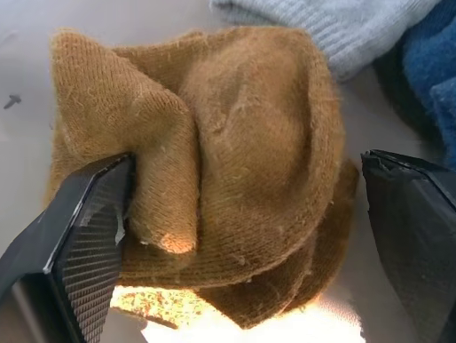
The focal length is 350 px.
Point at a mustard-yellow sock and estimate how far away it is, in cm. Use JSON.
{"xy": [230, 157], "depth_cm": 8.0}
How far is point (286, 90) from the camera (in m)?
0.086
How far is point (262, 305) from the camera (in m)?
0.084
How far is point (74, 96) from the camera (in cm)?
9.5
